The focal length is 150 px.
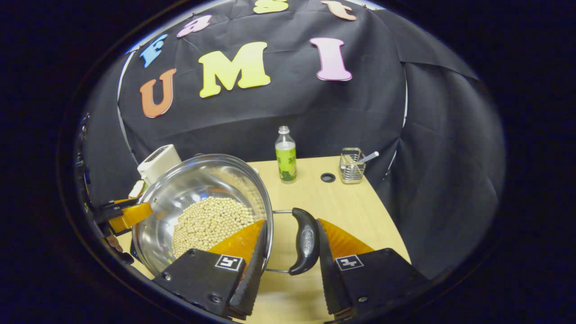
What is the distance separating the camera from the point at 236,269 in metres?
0.054

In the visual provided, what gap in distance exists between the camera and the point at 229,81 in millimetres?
518

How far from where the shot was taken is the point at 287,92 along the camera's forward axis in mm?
582

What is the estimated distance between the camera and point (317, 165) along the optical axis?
1.897ft

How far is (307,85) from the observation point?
56.2 centimetres

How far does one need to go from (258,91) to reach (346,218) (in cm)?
65.8

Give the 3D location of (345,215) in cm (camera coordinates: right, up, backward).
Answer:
(15.4, -15.6, -35.6)

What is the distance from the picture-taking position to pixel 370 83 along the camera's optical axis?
533mm

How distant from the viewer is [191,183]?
0.746ft

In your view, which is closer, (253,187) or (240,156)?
(253,187)

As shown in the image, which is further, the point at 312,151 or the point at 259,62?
the point at 312,151

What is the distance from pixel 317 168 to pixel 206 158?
42.4cm

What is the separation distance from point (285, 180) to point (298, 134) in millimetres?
320

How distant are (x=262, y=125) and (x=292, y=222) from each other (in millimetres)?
515

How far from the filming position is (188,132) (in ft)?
2.041

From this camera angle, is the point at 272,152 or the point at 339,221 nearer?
the point at 339,221

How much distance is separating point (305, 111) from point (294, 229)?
56.5 cm

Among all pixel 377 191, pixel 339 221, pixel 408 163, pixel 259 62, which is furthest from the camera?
pixel 377 191

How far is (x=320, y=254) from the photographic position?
85 mm

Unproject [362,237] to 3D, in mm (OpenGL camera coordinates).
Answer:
(183, -204, -286)

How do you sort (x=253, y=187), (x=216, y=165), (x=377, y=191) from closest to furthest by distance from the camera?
(x=253, y=187) < (x=216, y=165) < (x=377, y=191)

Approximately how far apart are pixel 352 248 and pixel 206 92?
78.7 cm

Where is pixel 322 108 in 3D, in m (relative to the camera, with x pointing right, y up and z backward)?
(0.155, 0.309, -0.628)
